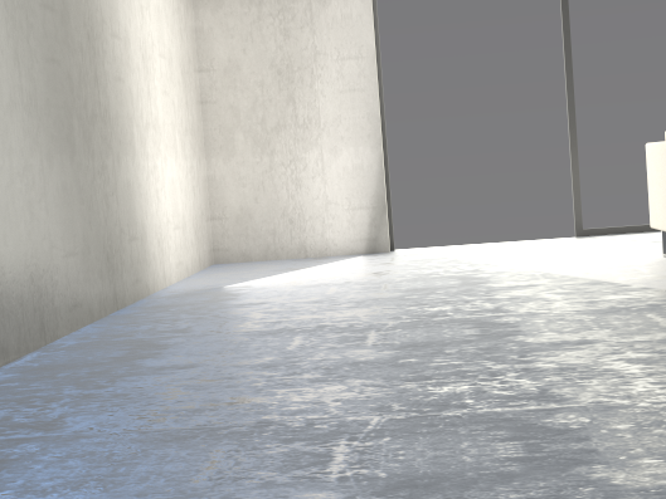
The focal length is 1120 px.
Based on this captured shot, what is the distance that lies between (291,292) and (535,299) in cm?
140

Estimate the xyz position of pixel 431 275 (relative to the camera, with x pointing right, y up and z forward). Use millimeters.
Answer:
(499, -134, 5684)

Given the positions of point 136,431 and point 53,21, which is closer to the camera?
point 136,431

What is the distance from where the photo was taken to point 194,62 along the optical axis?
24.3 ft

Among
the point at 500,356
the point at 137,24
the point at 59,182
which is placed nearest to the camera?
the point at 500,356

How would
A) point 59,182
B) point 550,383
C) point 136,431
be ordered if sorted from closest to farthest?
point 136,431 < point 550,383 < point 59,182

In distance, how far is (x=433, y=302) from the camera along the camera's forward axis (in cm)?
459

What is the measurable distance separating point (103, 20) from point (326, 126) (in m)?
2.44

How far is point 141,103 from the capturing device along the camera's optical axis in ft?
19.3

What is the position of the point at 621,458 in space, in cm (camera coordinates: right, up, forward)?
(53, -38, 206)

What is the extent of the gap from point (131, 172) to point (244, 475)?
3.64 m

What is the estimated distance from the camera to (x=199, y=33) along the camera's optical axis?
746cm

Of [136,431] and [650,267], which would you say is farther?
[650,267]

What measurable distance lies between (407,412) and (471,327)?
1287 mm

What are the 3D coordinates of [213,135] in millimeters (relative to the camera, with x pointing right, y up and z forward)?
(-806, 772, 7507)

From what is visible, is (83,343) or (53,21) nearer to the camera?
(83,343)

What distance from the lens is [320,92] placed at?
7.43 meters

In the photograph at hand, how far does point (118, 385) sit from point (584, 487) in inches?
65.8

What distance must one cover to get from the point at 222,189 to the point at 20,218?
3576 mm

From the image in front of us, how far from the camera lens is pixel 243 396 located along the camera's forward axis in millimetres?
2902

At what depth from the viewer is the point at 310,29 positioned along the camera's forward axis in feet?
24.3

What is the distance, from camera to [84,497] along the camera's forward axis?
2.06 metres

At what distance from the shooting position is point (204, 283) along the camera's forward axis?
6.22m
